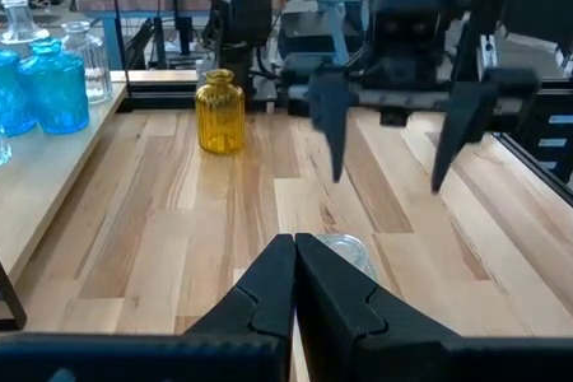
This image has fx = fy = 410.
The span of the blue vase at (51, 70) along its longest direction is 10.6 centimeters.
Edge to edge, the blue vase at (51, 70) spans 6.3 centimeters.
